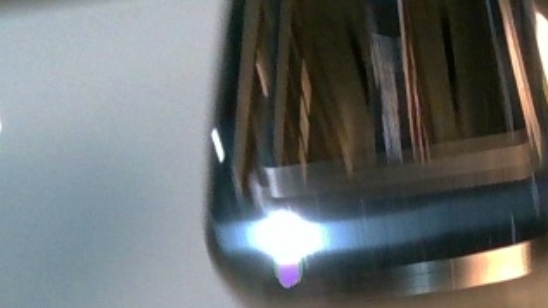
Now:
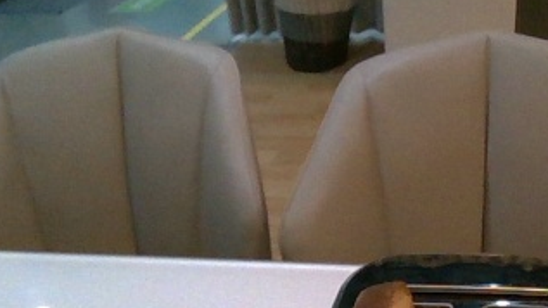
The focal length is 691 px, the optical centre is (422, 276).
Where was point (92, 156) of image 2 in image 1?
out of view
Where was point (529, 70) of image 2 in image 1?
out of view
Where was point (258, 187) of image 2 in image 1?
out of view
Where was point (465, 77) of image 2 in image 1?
out of view
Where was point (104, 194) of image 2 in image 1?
out of view
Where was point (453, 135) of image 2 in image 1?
out of view
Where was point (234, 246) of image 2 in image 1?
out of view
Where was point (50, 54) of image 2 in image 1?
out of view
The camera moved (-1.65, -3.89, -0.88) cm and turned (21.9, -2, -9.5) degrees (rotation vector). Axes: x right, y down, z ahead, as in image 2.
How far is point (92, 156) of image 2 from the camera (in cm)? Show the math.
Same point in image 1: out of view, so can't triangulate
Depth: about 94.2 cm
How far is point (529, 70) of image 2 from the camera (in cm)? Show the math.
Same point in image 1: out of view, so can't triangulate
Depth: about 83.6 cm
